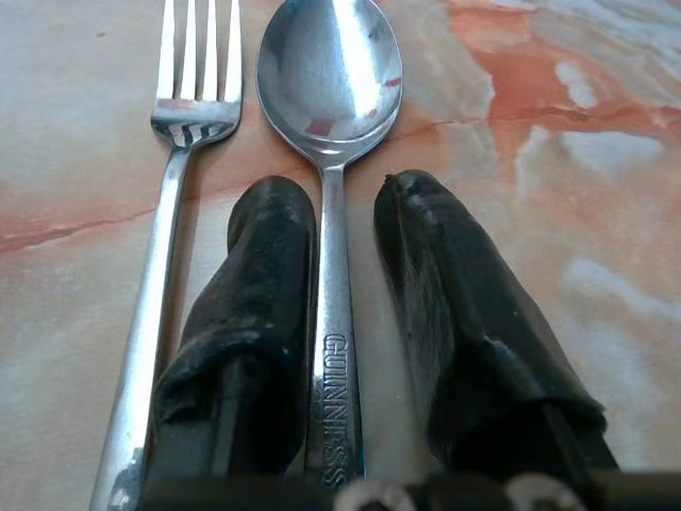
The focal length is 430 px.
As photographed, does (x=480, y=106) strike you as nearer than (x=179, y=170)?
No

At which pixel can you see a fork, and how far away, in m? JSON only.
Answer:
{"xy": [171, 192], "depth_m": 0.099}

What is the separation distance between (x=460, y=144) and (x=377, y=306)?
2.53 inches

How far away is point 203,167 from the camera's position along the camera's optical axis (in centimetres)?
10.9

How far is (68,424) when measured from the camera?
0.074 meters

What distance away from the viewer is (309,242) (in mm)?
90

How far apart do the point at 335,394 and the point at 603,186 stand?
0.102 meters

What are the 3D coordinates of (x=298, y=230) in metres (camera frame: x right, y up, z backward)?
(-0.009, 0.004, -0.089)

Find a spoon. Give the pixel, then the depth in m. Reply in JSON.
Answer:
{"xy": [331, 75], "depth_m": 0.132}

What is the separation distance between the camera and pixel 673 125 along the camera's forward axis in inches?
5.87

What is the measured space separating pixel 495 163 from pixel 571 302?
46mm

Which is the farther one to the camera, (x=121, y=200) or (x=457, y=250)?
(x=121, y=200)

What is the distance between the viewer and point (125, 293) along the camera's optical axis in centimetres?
8.8

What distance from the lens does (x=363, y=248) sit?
4.09 inches

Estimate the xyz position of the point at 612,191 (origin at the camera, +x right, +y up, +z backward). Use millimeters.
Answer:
(80, 17, -126)

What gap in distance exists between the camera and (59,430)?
0.073m

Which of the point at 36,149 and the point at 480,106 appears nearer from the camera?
the point at 36,149

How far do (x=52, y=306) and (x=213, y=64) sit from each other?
0.255ft

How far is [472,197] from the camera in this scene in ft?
0.386
